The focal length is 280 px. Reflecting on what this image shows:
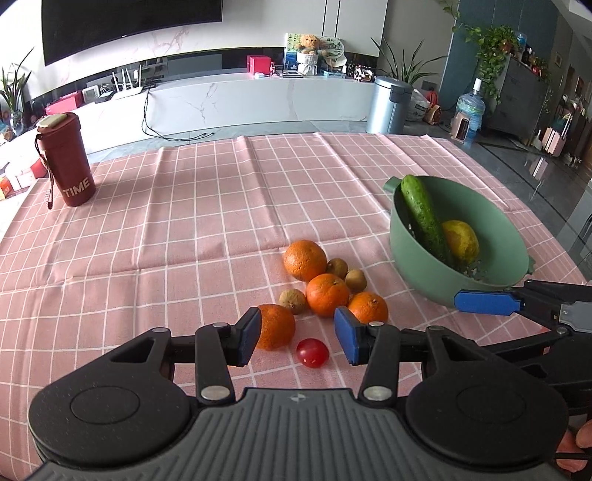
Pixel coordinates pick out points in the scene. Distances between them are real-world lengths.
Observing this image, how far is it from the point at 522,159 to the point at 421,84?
1.36 m

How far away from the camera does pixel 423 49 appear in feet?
5.58

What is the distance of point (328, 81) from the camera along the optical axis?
61.29 inches

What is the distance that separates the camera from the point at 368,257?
13.26 inches

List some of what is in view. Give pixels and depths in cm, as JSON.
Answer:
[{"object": "pink checked tablecloth", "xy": [184, 229], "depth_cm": 34.7}, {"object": "cherry tomato", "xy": [313, 352], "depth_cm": 22.7}]

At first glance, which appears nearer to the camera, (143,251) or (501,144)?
(143,251)

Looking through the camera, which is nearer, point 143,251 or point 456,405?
point 456,405

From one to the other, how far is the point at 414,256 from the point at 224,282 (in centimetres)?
20.2

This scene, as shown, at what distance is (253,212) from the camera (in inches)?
15.01

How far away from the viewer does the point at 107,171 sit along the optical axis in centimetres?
44.7

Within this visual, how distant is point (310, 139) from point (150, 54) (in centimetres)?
152.5

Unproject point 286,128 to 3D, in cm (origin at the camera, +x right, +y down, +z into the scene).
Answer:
(-6.3, -74.1, 161.1)

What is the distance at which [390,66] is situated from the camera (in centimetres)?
173.8

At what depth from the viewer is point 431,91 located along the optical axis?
1.96 m

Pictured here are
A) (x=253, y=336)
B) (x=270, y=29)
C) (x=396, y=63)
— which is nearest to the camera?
(x=253, y=336)

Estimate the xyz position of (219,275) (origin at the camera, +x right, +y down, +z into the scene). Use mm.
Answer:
(-87, 32, 301)

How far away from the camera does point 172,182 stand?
0.42 metres

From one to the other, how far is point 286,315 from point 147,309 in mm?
152
